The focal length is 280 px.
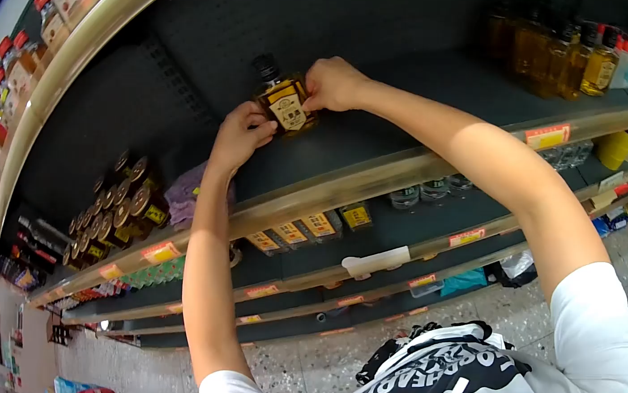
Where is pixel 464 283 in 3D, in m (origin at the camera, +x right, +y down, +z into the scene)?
(0.677, 0.395, 1.077)

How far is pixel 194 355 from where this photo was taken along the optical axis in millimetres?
269

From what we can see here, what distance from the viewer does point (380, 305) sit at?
1.122m

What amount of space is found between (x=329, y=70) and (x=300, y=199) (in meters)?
0.171

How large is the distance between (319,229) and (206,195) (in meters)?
0.334

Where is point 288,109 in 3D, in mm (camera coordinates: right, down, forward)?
(-41, -128, 392)

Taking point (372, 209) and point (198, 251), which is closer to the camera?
point (198, 251)

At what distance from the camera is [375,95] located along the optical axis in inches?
11.04

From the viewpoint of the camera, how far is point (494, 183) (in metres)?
0.225

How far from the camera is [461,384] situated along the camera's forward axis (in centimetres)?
18.5

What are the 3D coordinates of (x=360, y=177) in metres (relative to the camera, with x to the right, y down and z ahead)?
(0.060, -0.026, 0.356)

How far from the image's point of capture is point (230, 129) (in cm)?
35.2

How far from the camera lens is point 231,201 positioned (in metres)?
0.407

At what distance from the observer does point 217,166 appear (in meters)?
0.328

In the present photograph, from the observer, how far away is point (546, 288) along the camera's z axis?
16.4 cm

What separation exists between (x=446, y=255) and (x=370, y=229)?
0.343 meters

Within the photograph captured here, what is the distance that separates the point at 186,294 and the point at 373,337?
1.237 m

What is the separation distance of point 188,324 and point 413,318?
1236mm

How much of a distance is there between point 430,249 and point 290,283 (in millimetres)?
338
